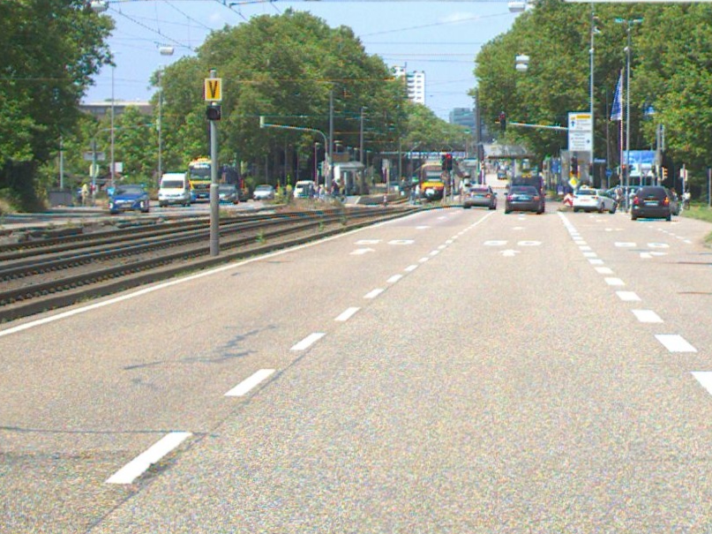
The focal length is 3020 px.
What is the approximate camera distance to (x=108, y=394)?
18943 mm

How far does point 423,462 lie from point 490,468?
380 mm

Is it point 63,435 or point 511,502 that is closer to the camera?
point 511,502

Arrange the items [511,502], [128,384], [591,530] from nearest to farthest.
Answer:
[591,530] < [511,502] < [128,384]

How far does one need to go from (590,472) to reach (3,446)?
9.98 ft

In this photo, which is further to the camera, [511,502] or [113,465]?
[113,465]

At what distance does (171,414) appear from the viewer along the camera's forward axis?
17.5 metres

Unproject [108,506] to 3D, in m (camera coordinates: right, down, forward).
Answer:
(-1.04, 1.00, 12.83)

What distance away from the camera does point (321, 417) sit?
1758 cm

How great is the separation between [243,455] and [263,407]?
3.15 meters

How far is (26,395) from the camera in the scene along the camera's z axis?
62.0 ft

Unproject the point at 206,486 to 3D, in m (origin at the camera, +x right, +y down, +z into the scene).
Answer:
(-0.68, 0.99, 13.78)

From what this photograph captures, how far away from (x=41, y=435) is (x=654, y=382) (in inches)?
220

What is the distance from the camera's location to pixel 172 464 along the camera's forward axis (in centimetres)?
1468

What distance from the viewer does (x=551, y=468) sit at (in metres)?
14.6

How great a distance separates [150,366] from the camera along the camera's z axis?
21820mm

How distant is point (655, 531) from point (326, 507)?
1559mm

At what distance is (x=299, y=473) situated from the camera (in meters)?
14.4

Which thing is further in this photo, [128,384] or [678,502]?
[128,384]

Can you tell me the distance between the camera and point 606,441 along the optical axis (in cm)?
1608

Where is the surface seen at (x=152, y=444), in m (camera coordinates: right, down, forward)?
(-1.03, 0.90, 15.49)

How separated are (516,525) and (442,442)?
3.71 metres

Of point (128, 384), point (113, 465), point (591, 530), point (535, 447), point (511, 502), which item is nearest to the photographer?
point (591, 530)
